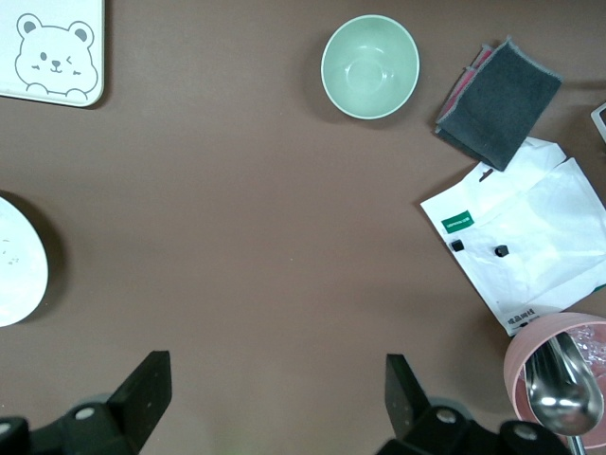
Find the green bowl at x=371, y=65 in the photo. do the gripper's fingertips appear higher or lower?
lower
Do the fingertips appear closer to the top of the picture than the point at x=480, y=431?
yes
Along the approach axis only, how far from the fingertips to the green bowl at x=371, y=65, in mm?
351 millimeters
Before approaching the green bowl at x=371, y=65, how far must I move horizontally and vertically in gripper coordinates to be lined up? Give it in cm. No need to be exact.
right 10 centimeters, up 24 centimeters
